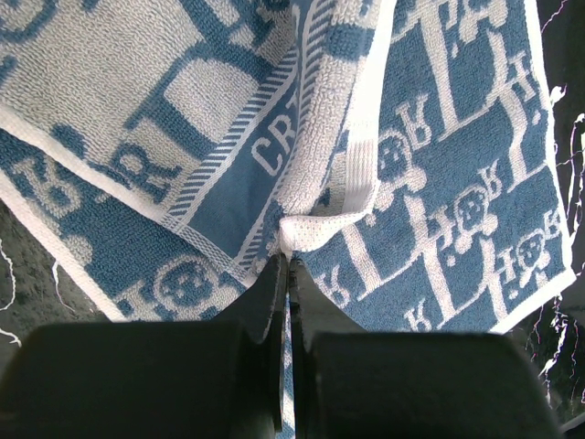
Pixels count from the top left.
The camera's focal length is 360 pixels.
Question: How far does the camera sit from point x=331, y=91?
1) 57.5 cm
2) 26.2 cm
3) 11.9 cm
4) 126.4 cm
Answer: 3) 11.9 cm

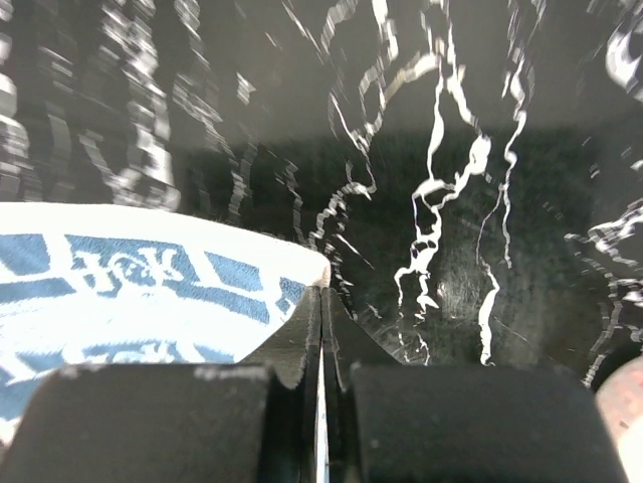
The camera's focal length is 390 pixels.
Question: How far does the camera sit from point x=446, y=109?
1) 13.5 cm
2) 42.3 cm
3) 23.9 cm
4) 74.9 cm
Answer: 3) 23.9 cm

